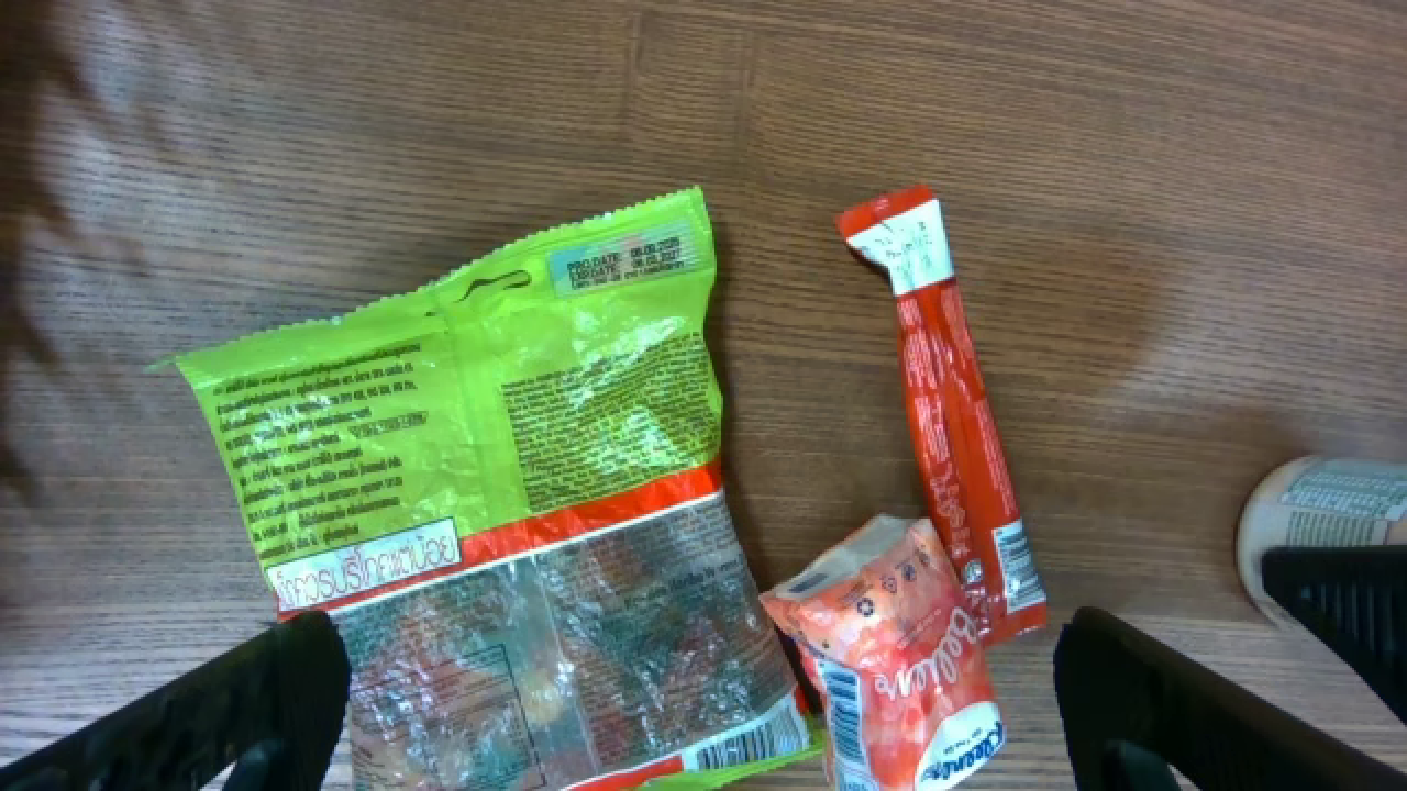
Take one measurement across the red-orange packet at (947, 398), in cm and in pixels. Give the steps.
Actual size ≈ 15.2 cm
Edge pixels: (882, 196), (1022, 631)
Size in pixels = √((1022 - 882)² + (631 - 196)²) = 457 px
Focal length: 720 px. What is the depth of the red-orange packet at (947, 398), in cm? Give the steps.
Distance from the camera = focal length · actual size / size in pixels = 720 · 15.2 / 457 = 23.9 cm
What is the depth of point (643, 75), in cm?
22.2
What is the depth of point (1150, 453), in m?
0.25
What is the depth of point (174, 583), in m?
0.20
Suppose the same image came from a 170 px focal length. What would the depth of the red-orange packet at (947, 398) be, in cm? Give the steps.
Distance from the camera = focal length · actual size / size in pixels = 170 · 15.2 / 457 = 5.7 cm
